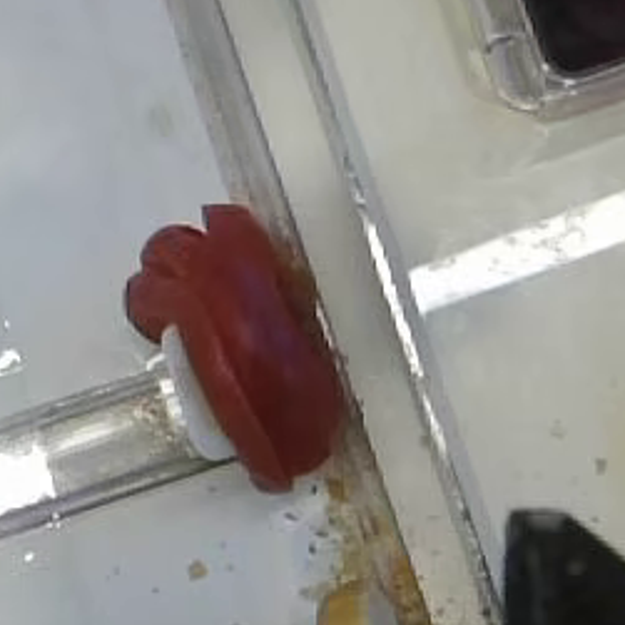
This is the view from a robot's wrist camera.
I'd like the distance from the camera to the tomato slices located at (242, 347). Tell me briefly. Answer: The tomato slices located at (242, 347) sits about 32.6 cm away.
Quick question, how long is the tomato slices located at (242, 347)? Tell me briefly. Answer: 8.0 cm or so.
